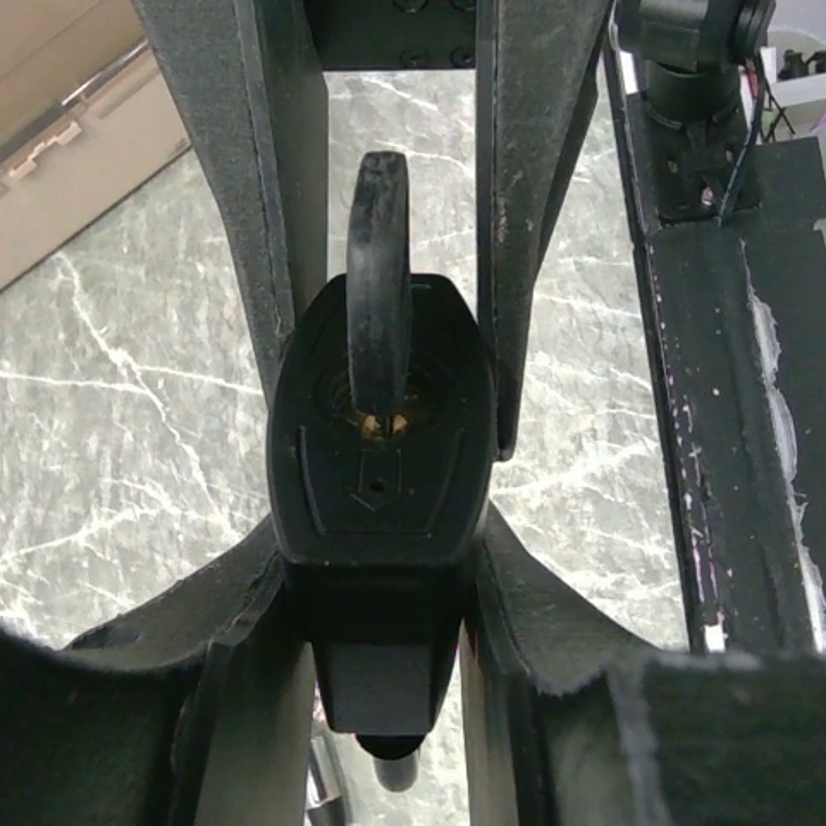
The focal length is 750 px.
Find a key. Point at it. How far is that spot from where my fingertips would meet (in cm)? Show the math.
Where the fingertips would meet: at (399, 505), depth: about 14.9 cm
Key: at (376, 257), depth: about 8.7 cm
Ahead = object depth - fingertip depth = 8.7 - 14.9 = -6.2 cm
Right of the fingertips: about 0.0 cm
Down from the fingertips: about -3.6 cm
Distance = sqrt(ahead^2 + right^2 + down^2) = sqrt((-6.2)^2 + 0.0^2 + (-3.6)^2) = 7.2 cm
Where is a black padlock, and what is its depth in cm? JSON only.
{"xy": [379, 465], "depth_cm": 9.5}
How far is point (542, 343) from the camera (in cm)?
53.8
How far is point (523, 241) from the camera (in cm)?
10.8
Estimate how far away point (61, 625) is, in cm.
57.8
